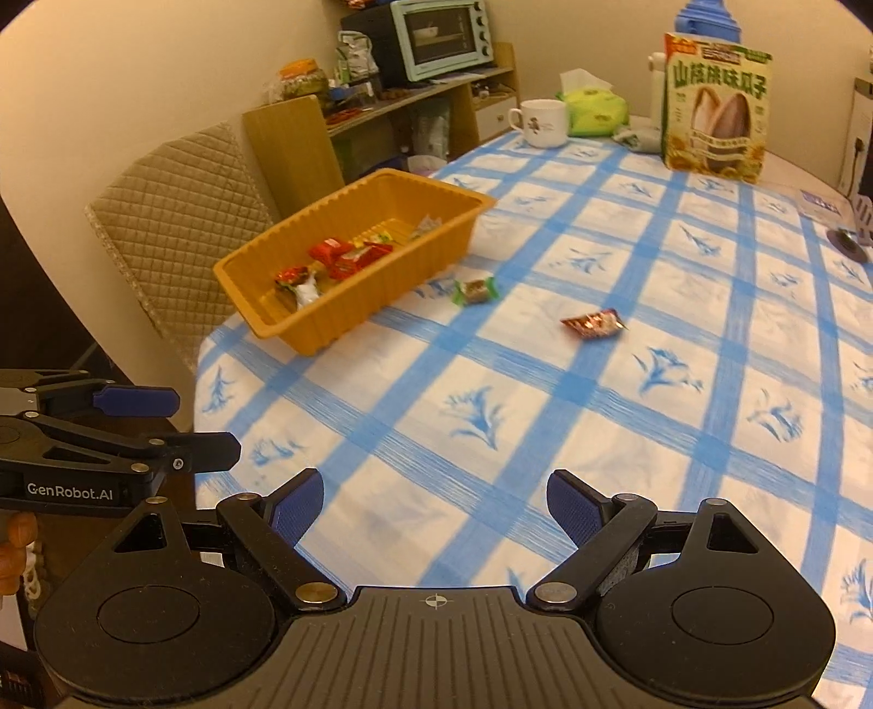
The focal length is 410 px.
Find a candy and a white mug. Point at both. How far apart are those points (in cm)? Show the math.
Candy: at (477, 291), depth ≈ 38.4 cm
White mug: at (544, 126), depth ≈ 60.8 cm
Gap in the image plane ≈ 39.3 cm
Depth gap = 60.8 - 38.4 = 22.4 cm
Straight-line distance = √(gap in the image plane² + depth gap²) = √(39.3² + 22.4²) = 45.2 cm
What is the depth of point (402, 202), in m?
0.509
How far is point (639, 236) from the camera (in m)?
0.424
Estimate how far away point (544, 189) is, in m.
0.529
